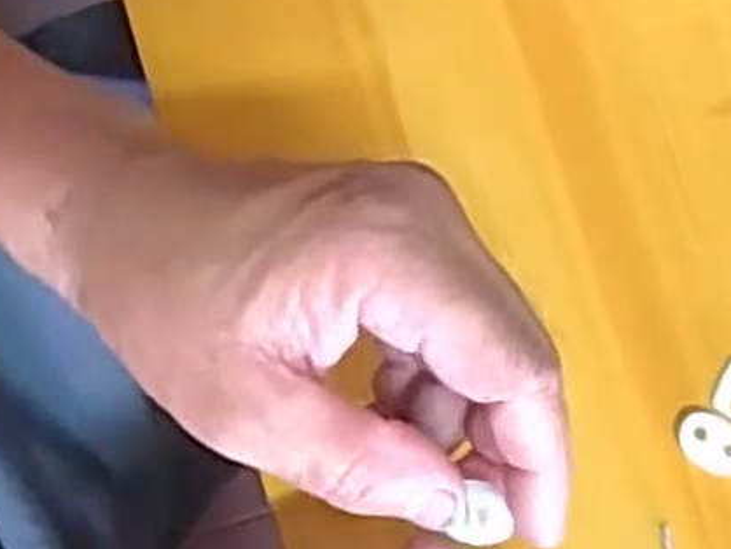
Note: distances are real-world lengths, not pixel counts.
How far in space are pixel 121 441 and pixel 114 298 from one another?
9.15 inches

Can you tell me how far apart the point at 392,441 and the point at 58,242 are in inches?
3.66

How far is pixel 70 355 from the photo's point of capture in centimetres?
49.4

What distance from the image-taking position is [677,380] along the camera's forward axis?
0.383m

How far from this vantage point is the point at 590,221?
40.2cm

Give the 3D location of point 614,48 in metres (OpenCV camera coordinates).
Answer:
(0.084, -0.076, 0.411)

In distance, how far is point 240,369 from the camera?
0.271 m

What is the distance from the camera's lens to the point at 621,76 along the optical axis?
408mm

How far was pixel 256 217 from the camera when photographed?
27.2 cm

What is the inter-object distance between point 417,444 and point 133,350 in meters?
0.070

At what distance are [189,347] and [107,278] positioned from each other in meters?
0.027

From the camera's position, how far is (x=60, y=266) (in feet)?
0.962

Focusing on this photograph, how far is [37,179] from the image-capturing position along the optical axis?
29.1 cm

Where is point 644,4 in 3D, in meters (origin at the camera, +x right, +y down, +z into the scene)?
(0.094, -0.090, 0.412)

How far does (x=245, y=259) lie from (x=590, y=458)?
0.165 m

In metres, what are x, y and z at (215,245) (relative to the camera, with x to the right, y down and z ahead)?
(-0.034, -0.006, 0.273)

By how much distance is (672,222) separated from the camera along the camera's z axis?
1.296ft
